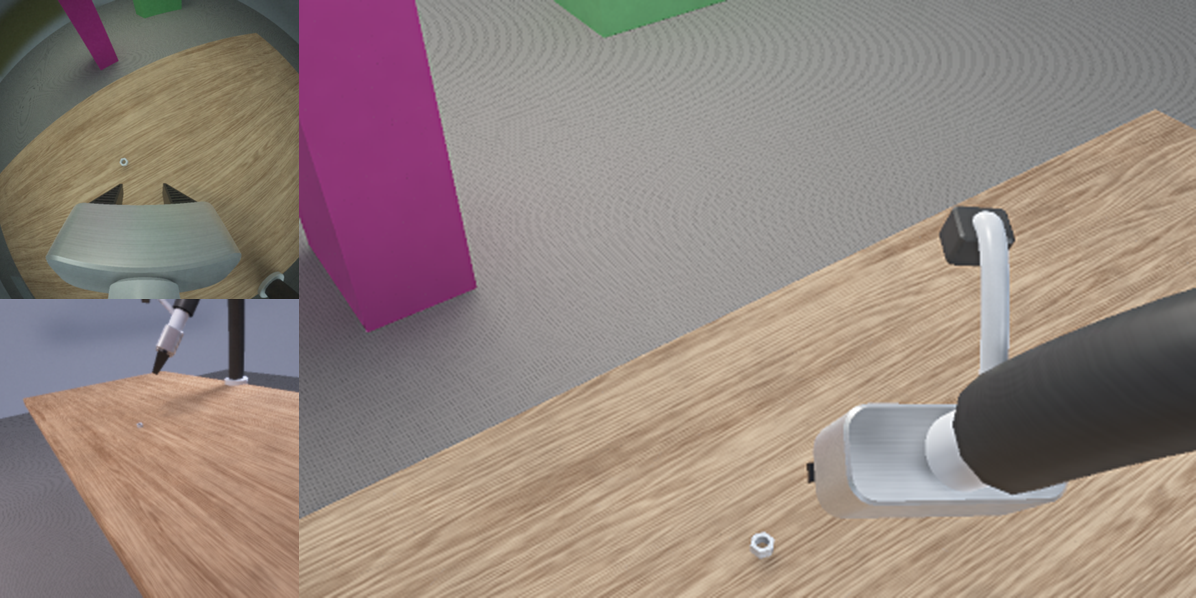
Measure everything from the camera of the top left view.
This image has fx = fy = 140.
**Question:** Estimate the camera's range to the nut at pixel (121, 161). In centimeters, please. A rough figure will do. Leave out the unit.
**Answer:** 32

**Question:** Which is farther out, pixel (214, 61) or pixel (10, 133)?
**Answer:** pixel (10, 133)

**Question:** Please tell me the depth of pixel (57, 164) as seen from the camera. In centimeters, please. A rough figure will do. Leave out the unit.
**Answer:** 35

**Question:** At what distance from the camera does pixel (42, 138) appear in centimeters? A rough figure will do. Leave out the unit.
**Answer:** 38

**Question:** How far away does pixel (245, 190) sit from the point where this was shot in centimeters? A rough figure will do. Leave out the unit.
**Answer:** 27

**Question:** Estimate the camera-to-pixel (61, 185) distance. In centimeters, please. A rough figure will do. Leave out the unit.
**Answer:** 33

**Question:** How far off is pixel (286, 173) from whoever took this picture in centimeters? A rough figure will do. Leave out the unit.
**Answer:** 26

